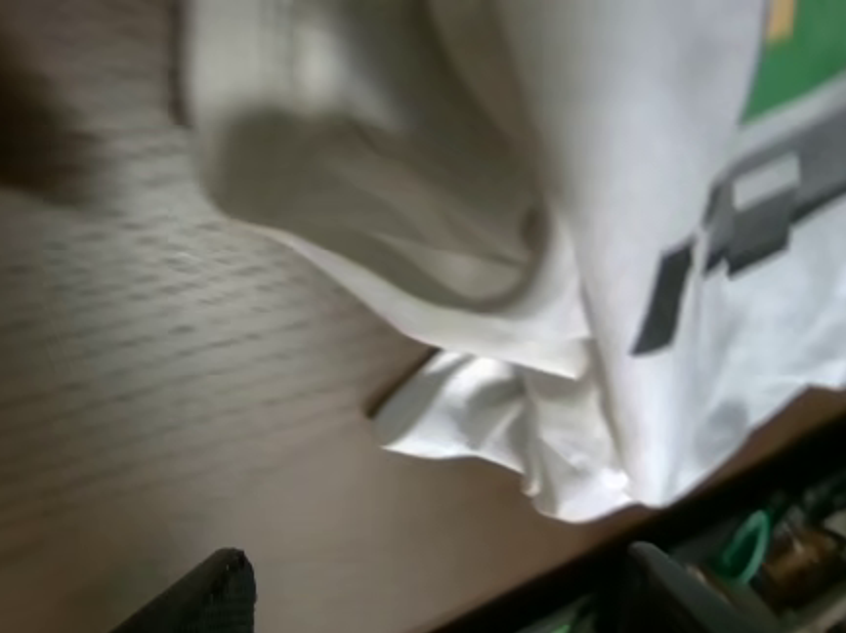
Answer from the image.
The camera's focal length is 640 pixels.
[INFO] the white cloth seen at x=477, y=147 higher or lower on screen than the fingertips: higher
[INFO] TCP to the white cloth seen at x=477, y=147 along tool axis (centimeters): 4.2
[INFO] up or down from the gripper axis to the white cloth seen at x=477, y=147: up
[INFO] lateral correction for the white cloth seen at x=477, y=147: right
